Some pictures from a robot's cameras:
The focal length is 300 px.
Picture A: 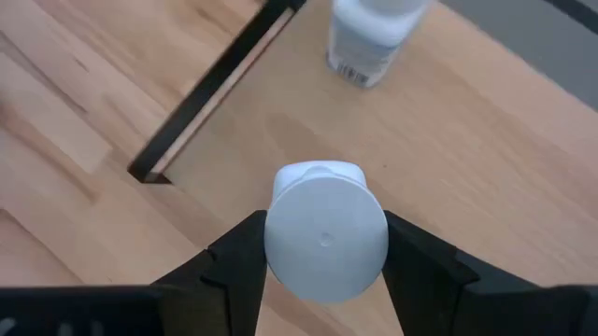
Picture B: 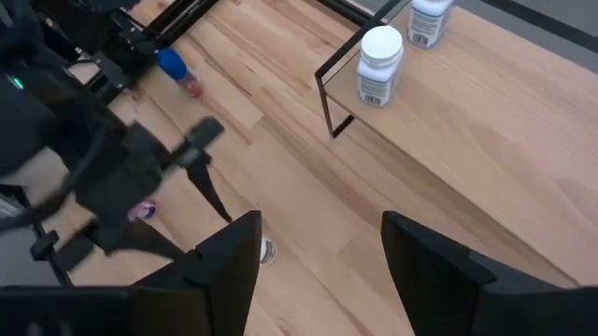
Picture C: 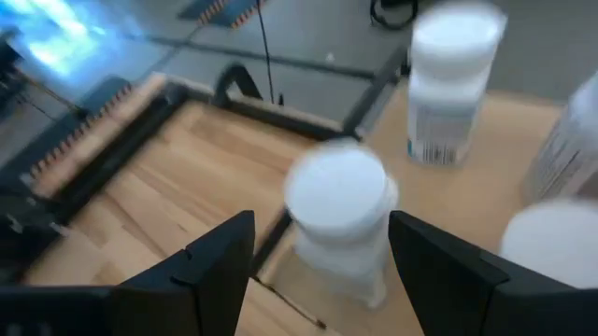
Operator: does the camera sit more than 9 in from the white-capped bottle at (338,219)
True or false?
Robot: false
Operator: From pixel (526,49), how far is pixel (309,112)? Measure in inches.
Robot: approximately 46.3 in
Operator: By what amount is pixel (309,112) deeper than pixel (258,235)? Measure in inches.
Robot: approximately 56.2 in
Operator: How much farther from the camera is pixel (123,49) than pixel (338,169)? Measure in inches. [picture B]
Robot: approximately 4.7 in
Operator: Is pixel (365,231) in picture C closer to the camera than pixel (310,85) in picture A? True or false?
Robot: true
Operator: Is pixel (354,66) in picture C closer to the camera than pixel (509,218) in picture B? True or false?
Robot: false
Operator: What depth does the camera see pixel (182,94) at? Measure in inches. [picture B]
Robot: approximately 24.8 in
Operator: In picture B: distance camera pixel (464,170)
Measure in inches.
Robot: approximately 12.6 in
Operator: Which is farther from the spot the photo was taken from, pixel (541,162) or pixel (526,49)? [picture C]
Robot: pixel (526,49)
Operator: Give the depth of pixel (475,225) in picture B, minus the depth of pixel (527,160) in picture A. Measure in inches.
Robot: 10.0 in
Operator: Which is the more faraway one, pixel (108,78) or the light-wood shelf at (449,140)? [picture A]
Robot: pixel (108,78)
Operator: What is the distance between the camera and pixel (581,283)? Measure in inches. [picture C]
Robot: approximately 3.7 in
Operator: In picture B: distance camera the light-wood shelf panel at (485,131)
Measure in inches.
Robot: approximately 12.9 in
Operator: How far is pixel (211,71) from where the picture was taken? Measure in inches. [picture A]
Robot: approximately 6.3 in
